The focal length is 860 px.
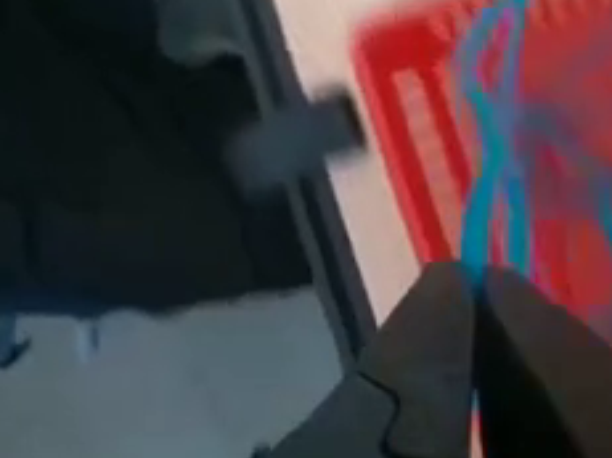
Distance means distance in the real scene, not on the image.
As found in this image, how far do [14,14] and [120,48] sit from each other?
0.077m

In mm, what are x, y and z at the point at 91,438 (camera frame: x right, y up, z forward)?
(-344, -336, 1479)

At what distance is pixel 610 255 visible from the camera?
0.263 metres

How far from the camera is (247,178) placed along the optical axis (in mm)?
319

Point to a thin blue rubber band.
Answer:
[507,104]

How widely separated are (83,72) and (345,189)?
380mm

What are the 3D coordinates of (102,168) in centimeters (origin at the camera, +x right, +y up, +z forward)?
(-14.0, 4.4, 61.3)

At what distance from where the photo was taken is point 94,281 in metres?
0.622

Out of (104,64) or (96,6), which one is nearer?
(104,64)

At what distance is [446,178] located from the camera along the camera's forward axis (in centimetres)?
25.1

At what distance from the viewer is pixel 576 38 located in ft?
0.833

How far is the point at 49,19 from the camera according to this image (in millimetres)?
647

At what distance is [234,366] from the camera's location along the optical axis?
129.7 cm

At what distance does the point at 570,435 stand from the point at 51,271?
0.596 meters

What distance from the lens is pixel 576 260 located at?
269 mm
